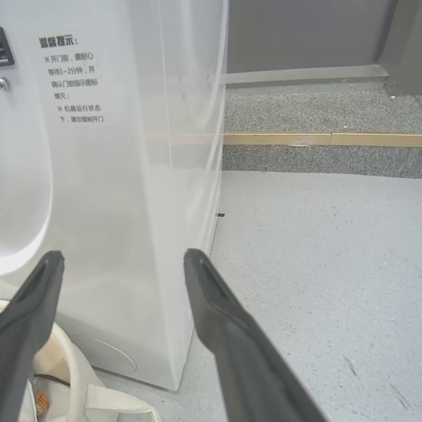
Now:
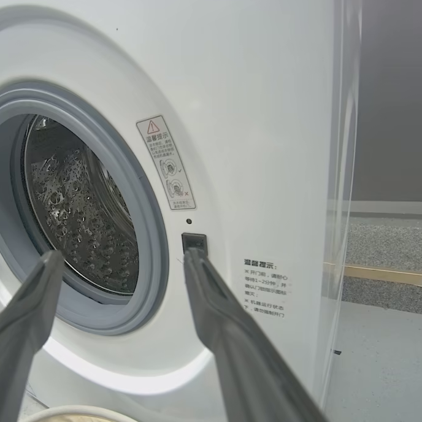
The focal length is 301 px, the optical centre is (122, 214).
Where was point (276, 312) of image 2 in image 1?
[94, 116]
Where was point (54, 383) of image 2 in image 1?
out of view
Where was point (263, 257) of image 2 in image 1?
[59, 31]
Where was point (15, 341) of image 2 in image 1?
on the gripper
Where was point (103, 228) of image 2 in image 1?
out of view
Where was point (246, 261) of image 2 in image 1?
[42, 42]
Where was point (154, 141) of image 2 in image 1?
out of view
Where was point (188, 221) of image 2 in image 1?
out of view
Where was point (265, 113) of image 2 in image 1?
out of view
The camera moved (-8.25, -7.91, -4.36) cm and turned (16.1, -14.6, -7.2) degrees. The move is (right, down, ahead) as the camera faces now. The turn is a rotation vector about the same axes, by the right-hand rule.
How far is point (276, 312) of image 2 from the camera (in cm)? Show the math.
In image 1: (94, 116)
Lens distortion: small
With the camera's turn undone = (94, 116) rotated by (-16.1, 14.6, 7.2) degrees = (178, 206)
Shift in y = 206 − 312 = -106 px
Pixels from centre = 206 − 214 = -8 px
Depth = (focal length × move down − pixels from centre × move ahead) / shift = (301 × (-7.91) − (-8) × (-4.36)) / (-106) = (-2380.91 − 34.88) / (-106) = -2415.79 / (-106) = 22.8 cm
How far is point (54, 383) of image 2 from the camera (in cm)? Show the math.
In image 1: out of view, so can't triangulate
Depth by eye ≈ 54.8 cm
